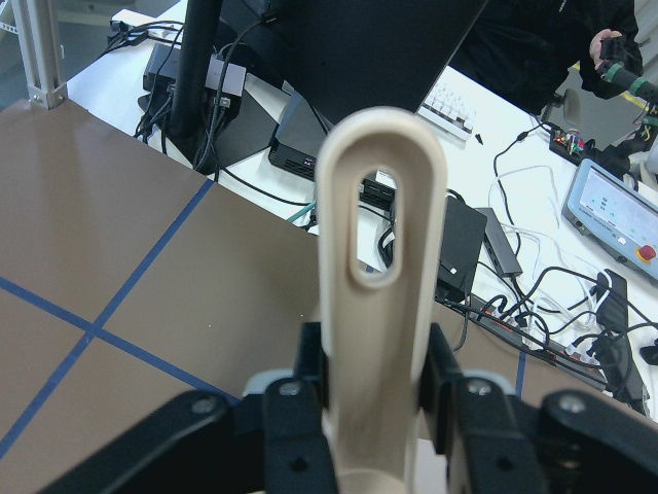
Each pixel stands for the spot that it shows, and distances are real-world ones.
(1) Measure how far point x=446, y=330 and point x=515, y=156 are from each other.
Solution: roughly 548 millimetres
(2) Tell me the distance from the viewpoint to point x=156, y=179.
Solution: roughly 589 millimetres
(3) Please report the distance between the lens and point x=636, y=433.
Solution: roughly 94 millimetres
(4) What's the distance from my viewpoint to point x=92, y=274?
Solution: roughly 500 millimetres
(5) how about point x=446, y=330, is it farther than 1000 millimetres from the camera
(Y/N)
Solution: N
(6) From the camera's point of view, is point x=118, y=55 or point x=515, y=156 farther away?
Solution: point x=515, y=156
